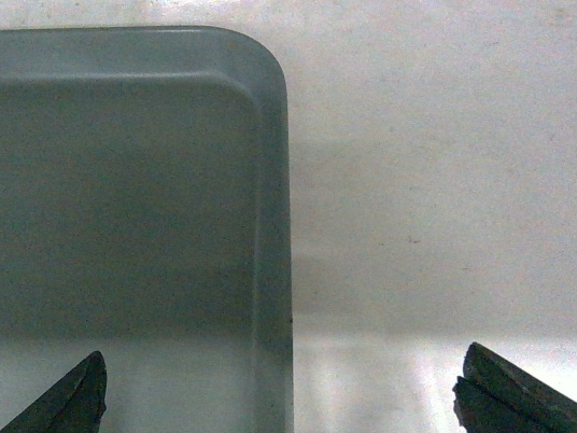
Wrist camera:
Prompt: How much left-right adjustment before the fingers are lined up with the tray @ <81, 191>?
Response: 66 mm left or so.

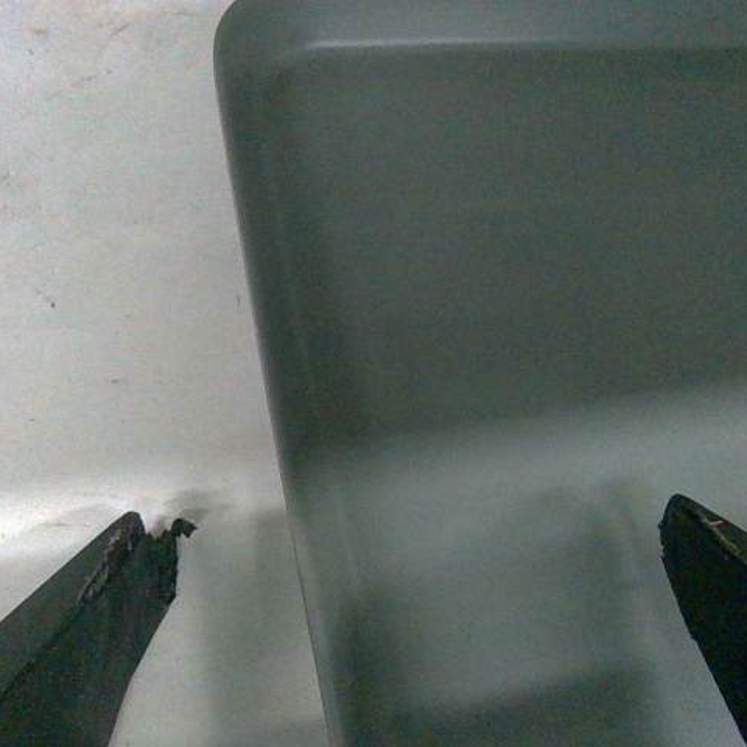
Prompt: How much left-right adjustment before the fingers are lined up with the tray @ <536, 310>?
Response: 35 mm right or so.

